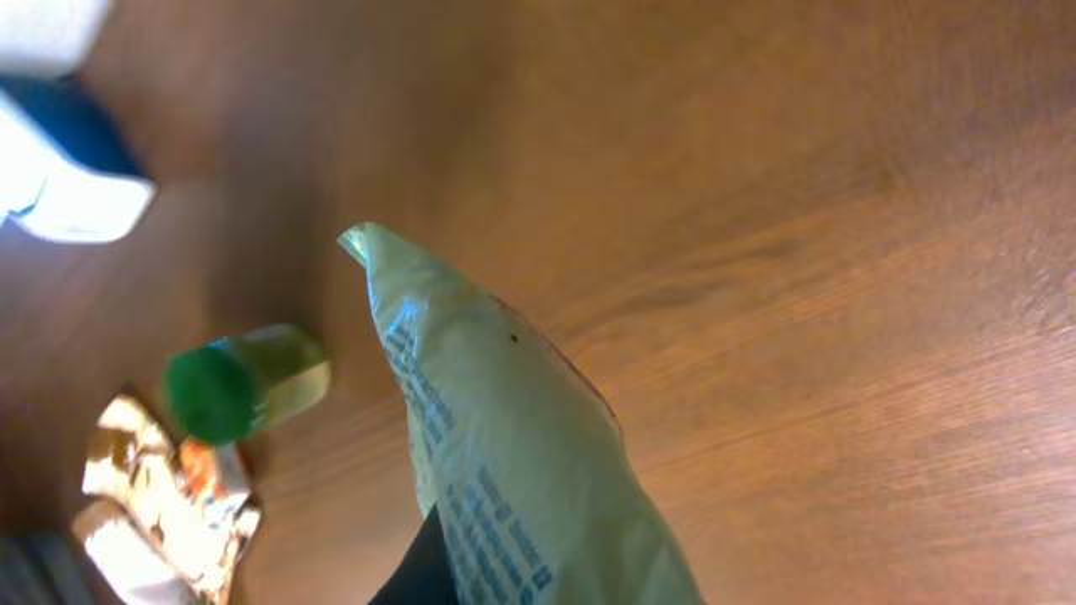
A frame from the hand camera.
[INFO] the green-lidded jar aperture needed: 6 cm.
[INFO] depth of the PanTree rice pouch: 6 cm.
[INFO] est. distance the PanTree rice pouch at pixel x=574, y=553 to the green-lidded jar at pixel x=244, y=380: 34 cm.
